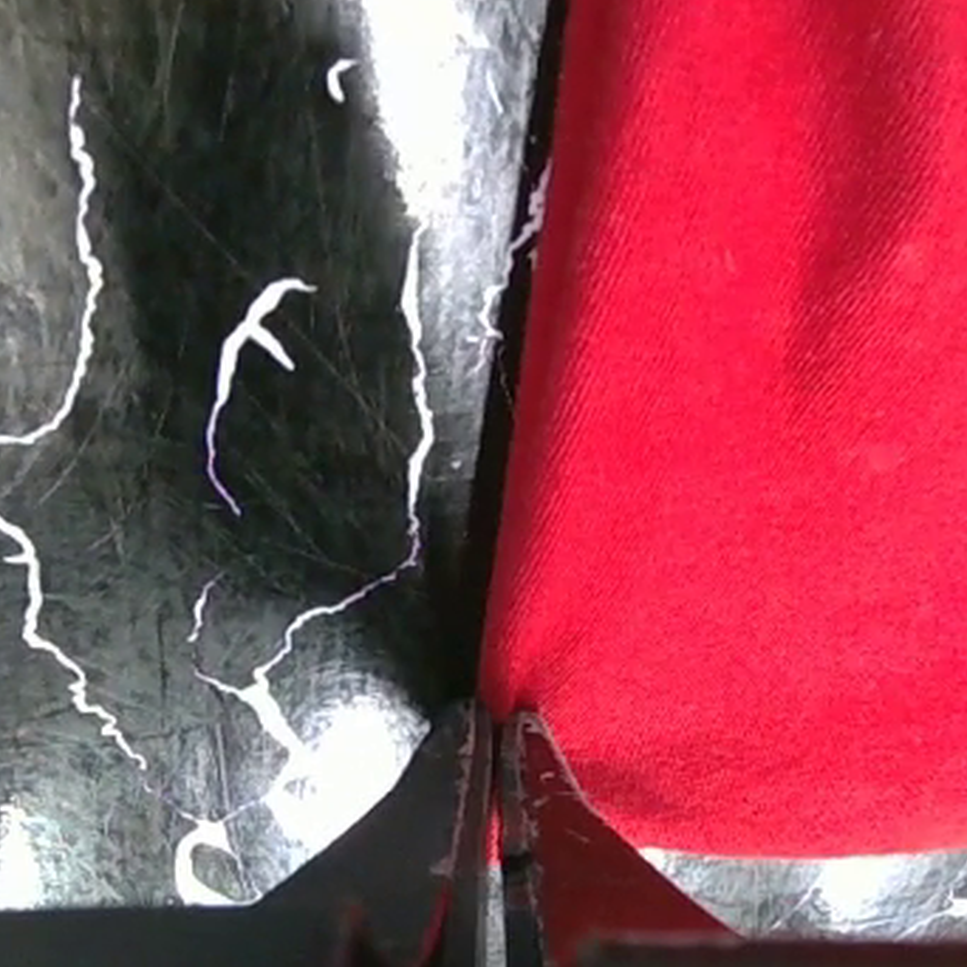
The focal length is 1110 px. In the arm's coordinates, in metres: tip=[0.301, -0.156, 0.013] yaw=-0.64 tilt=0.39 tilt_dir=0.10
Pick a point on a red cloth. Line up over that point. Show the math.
Red cloth: at (965, 453)
Spot straight below the gripper: (499, 741)
Gap right in the image ≈ 0.057 m
Gap up in the image ≈ 0.039 m
Image right, in the arm's axes = (cos(yaw), sin(yaw)) = (cos(-0.64), sin(-0.64)) = (0.802, -0.597)
Image up, in the arm's axes = (-sin(yaw), cos(yaw)) = (0.597, 0.802)
Move = gap right × image right + gap up × image up = 0.057 × (0.802, -0.597) + 0.039 × (0.597, 0.802) = (0.069, -0.003) m
New position = tip + move = (0.301, -0.156) + (0.069, -0.003) = (0.370, -0.159) m
Distance to move = √(0.069² + (-0.003)²) = 0.069 m
Lined up already (within 0.02 m)? 0.069 ≥ 0.02, so no
